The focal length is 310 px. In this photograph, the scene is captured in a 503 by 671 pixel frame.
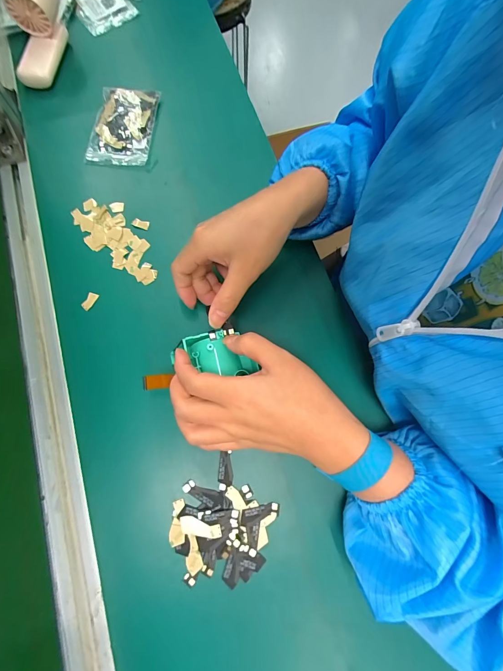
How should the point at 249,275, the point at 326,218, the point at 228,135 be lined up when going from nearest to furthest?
the point at 249,275
the point at 326,218
the point at 228,135

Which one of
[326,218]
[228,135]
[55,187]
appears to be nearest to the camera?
[326,218]

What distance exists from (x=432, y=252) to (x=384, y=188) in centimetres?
6.8

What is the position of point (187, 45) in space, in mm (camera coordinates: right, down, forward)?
(-84, -380, 395)

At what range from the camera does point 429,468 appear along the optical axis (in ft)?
0.809

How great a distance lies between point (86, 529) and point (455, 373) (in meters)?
0.325

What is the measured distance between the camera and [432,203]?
0.734 ft

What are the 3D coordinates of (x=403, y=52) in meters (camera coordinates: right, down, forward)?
(0.109, -0.206, 0.231)

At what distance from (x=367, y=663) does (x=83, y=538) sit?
0.844 feet

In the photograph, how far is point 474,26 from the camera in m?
0.179

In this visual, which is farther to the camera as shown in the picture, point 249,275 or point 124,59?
point 124,59

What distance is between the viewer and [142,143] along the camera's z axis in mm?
375

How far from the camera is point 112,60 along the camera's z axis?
1.405 feet

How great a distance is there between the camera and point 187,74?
0.402m

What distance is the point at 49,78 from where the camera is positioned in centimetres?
38.3

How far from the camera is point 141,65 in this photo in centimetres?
43.1

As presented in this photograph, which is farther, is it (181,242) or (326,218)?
(181,242)

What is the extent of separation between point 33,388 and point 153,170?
28.8cm

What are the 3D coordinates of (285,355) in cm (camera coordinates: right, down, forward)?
(2.6, 1.6, 26.2)

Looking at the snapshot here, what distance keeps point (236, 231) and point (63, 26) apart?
418mm

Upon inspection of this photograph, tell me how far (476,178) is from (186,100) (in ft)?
1.216

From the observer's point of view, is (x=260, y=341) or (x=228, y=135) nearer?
(x=260, y=341)

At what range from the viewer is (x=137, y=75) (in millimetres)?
441
